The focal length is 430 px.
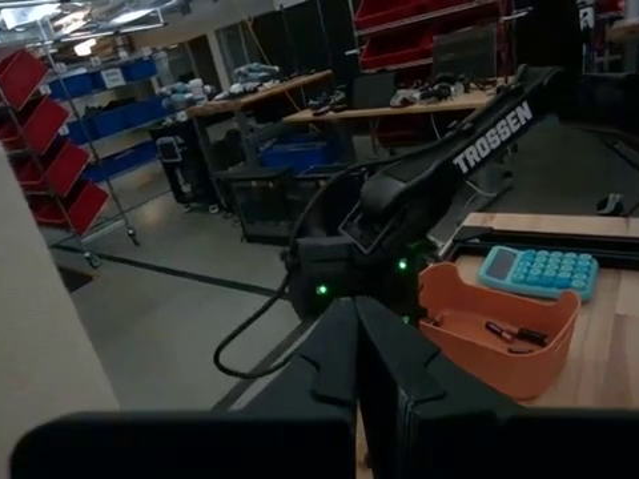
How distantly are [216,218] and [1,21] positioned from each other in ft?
9.293

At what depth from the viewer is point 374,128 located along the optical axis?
3330 mm

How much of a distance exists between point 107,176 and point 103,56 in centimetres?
185.1

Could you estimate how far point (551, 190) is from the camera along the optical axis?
2713 mm

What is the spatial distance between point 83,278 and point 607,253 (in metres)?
3.509

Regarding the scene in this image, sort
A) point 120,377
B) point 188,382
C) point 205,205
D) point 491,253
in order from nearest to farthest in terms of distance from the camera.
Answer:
1. point 491,253
2. point 188,382
3. point 120,377
4. point 205,205

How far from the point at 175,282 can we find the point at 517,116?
2759mm

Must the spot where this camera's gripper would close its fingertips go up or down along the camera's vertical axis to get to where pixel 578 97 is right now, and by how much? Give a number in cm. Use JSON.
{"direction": "up", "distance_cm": 15.6}

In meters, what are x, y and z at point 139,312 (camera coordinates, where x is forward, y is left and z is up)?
(2.620, 1.115, -0.448)

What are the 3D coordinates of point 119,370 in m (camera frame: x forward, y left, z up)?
(2.111, 1.003, -0.656)

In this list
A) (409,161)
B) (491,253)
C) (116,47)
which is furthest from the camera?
(116,47)

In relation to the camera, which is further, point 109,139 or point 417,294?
point 109,139

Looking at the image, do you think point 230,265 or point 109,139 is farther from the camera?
point 109,139

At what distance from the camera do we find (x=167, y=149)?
3.892 meters

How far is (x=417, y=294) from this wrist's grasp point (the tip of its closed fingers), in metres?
0.342

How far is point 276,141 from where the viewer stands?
3547 mm

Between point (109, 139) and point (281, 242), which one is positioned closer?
point (281, 242)

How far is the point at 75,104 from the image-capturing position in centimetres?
417.2

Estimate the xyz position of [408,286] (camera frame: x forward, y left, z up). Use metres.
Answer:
(0.427, -0.087, -0.047)

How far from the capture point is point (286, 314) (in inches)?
88.71

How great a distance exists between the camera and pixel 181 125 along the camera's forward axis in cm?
373.2

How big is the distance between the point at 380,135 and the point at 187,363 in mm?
2224

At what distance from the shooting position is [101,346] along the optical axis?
2341 mm

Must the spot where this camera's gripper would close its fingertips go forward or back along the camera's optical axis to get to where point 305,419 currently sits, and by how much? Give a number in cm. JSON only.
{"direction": "back", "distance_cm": 7.5}

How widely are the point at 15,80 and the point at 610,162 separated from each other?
13.224ft

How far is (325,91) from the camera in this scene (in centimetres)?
365.8

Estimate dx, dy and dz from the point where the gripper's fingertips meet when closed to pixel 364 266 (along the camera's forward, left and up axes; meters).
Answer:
(0.302, -0.035, -0.006)
